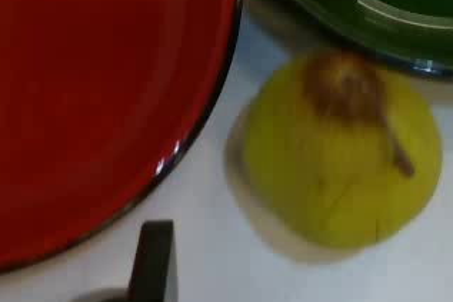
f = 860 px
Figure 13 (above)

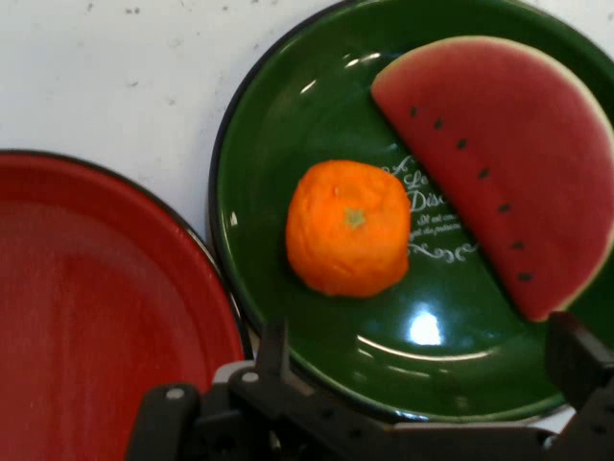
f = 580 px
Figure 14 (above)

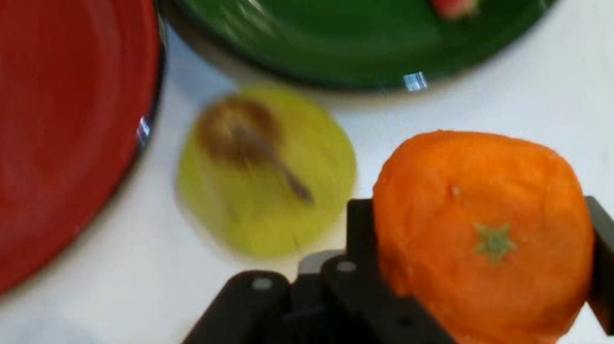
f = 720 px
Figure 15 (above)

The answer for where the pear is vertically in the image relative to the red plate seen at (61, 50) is down.
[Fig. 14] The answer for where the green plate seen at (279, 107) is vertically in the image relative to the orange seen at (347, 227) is up.
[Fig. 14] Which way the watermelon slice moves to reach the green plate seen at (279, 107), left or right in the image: left.
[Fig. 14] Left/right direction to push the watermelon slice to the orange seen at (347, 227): left.
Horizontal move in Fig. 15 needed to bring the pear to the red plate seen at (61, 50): left.
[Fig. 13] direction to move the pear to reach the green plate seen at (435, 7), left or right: right
